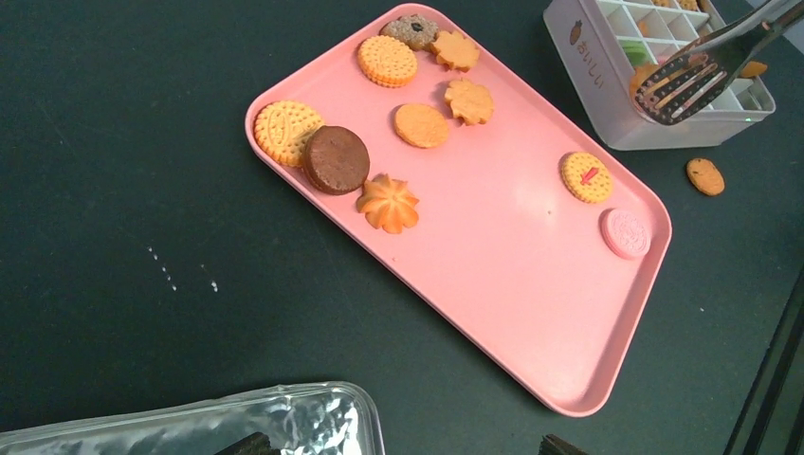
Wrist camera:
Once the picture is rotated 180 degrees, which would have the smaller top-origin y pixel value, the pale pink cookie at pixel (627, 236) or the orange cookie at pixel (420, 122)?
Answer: the pale pink cookie
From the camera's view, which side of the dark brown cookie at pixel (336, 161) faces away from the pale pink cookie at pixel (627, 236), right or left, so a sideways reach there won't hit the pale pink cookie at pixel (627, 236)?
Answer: left
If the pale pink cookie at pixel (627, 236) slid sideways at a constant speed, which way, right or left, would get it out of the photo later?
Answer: left
